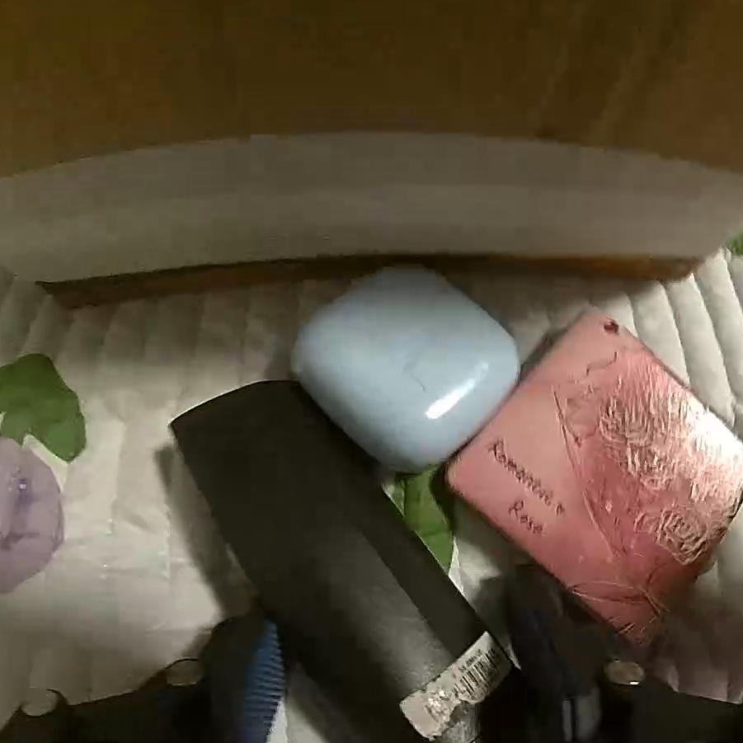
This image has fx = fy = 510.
Would you mind estimating how wide the pale blue earbud case near <406, 366> is?
1. 4.7 centimeters
2. 9.2 centimeters
Answer: 1.
Can you see whether the pink rose-printed case near <604, 461> or the cardboard box near <340, 57> is farther from the camera?
1. the pink rose-printed case
2. the cardboard box
Answer: 1.
Guess how far the pale blue earbud case near <406, 366> is from the lens.
1. 11.7 centimeters
2. 19.5 centimeters
3. 32.7 centimeters
Answer: 1.
